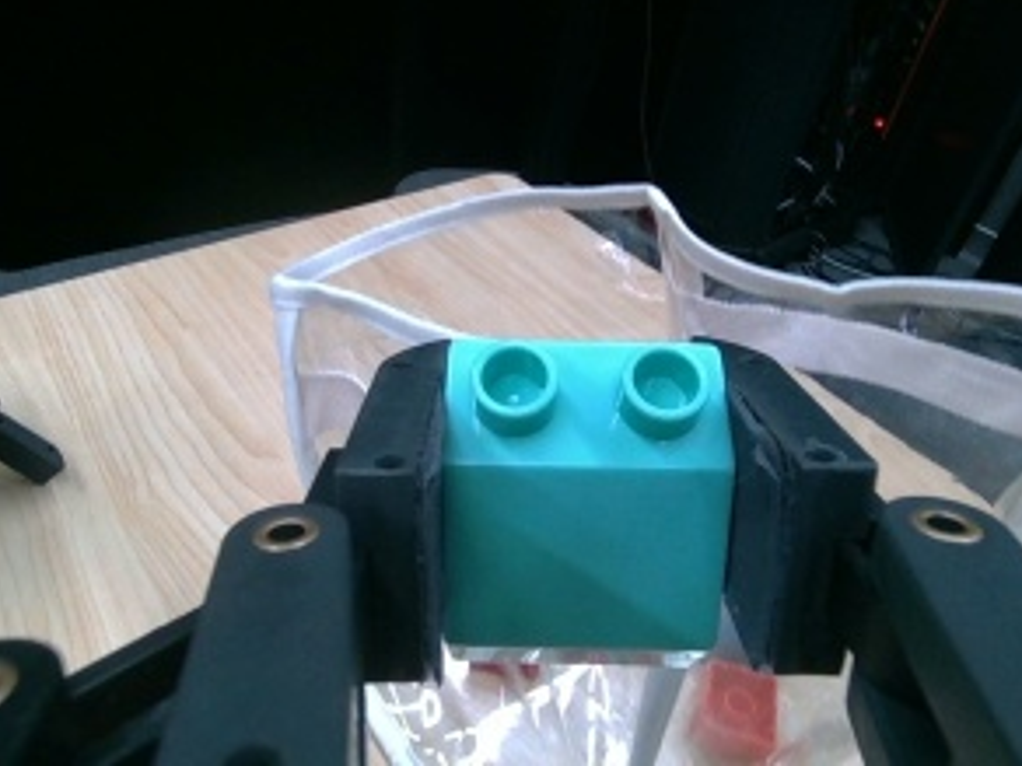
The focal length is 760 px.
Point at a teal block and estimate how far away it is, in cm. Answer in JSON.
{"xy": [586, 431], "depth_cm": 8.5}
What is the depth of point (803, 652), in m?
0.076
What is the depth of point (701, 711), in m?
0.331
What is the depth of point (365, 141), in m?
1.601
